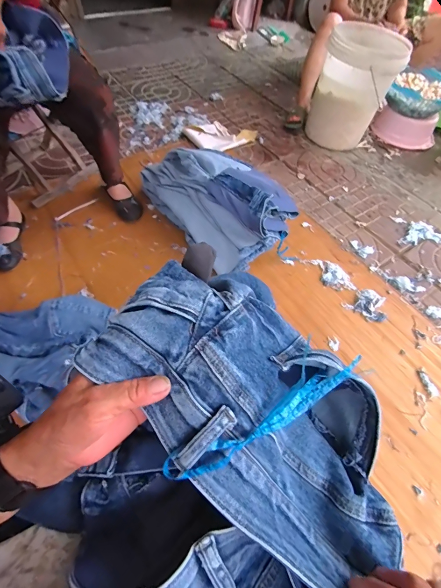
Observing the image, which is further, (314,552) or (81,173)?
(81,173)

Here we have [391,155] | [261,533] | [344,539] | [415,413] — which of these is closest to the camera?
[261,533]

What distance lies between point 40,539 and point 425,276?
112.5cm

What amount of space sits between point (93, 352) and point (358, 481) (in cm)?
23.8

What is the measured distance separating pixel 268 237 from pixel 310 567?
2.420 ft

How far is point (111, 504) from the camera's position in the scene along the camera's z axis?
10.76 inches

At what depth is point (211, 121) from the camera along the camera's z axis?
152.0 cm

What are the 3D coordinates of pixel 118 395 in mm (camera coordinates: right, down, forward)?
(-73, 73, 217)

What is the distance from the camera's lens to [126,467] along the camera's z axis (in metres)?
0.27

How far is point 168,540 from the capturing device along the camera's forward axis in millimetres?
246

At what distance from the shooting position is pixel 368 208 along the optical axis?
1.18 metres

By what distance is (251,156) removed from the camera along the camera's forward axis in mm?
1374

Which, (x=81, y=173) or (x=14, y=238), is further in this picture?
(x=81, y=173)

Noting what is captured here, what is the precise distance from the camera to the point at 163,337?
0.23m

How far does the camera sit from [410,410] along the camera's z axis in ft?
2.35

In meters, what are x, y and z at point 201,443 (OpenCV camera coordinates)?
(-0.014, 0.108, 0.217)

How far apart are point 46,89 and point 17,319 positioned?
515mm

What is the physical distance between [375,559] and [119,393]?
22.9 cm

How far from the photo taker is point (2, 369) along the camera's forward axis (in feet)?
2.15

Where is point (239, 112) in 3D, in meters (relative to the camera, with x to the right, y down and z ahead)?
(0.106, -0.986, 1.642)

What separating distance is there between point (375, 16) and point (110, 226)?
6.213ft

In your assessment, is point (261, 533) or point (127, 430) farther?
point (127, 430)

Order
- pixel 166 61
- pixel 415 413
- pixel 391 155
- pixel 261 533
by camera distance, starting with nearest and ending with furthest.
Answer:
1. pixel 261 533
2. pixel 415 413
3. pixel 391 155
4. pixel 166 61
